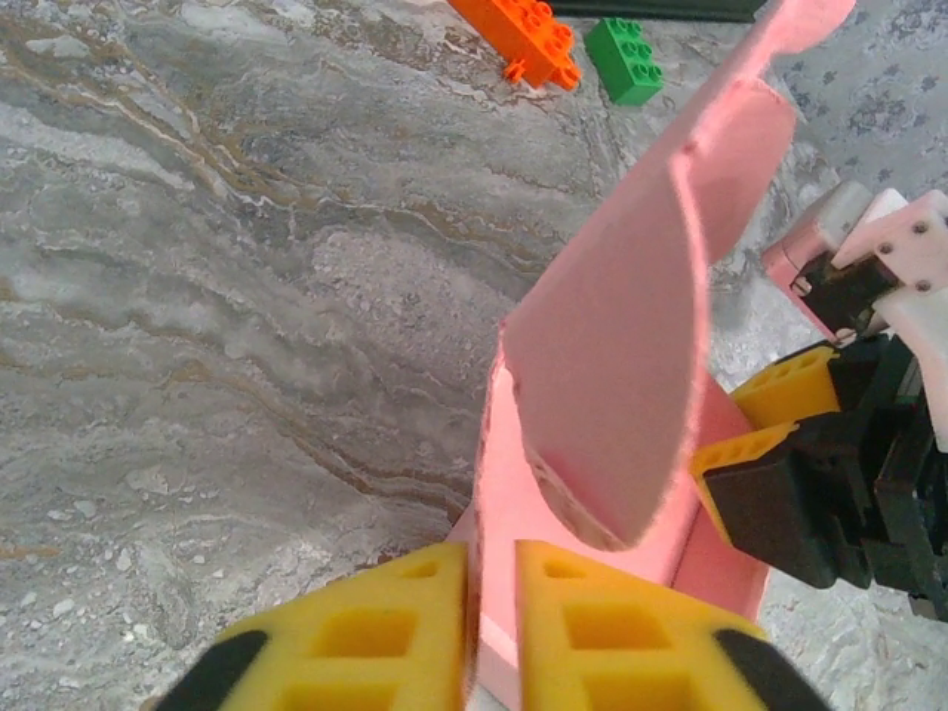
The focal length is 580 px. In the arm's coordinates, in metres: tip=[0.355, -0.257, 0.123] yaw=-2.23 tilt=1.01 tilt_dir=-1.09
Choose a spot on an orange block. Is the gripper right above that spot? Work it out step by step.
Orange block: pixel (522, 28)
Going straight down, the gripper lands at: (489, 575)
Gap right in the image ~ 0.072 m
Gap up in the image ~ 0.275 m
Image right, in the arm's axes = (cos(yaw), sin(yaw)) = (cos(-2.23), sin(-2.23)) = (-0.612, -0.790)
Image up, in the arm's axes = (-sin(yaw), cos(yaw)) = (0.790, -0.612)
Move = gap right * image right + gap up * image up = 0.072 * (-0.612, -0.790) + 0.275 * (0.790, -0.612) = (0.173, -0.225) m
Goal = tip + move = (0.355, -0.257) + (0.173, -0.225) = (0.528, -0.482) m
Length of the move = sqrt(0.173**2 + (-0.225)**2) = 0.284 m
Lined up (within 0.02 m)? 0.284 >= 0.02, so no
